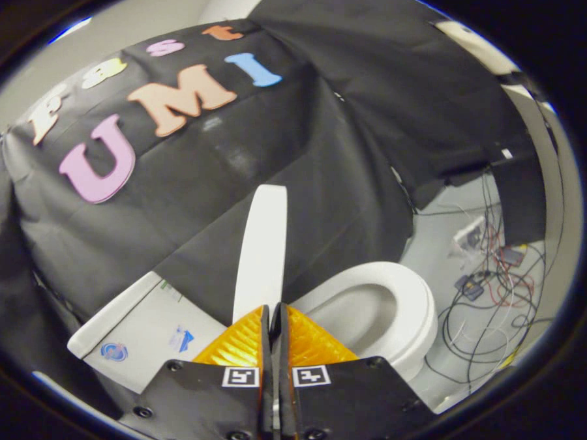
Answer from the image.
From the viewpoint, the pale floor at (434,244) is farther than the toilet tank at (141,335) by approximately 0.53 meters.
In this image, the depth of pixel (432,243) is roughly 0.82 meters.
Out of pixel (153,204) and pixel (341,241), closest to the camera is pixel (153,204).
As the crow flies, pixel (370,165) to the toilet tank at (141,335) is 1.04 meters.
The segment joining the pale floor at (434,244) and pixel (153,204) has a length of 1.13 meters.
